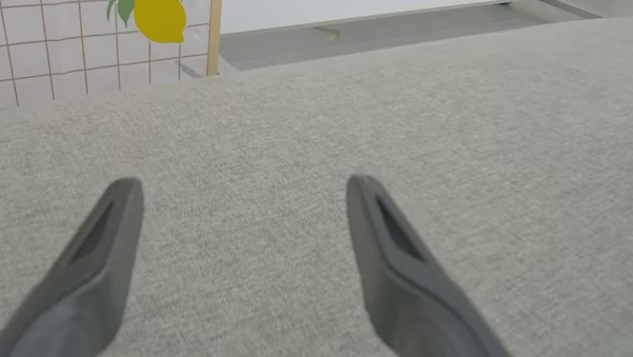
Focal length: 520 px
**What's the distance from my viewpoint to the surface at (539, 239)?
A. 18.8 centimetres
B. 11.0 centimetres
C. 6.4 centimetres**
A

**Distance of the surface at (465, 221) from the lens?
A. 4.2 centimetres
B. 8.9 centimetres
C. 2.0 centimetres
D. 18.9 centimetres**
D

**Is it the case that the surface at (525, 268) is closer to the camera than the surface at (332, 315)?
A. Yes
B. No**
B

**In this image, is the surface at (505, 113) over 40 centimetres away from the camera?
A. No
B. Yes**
A

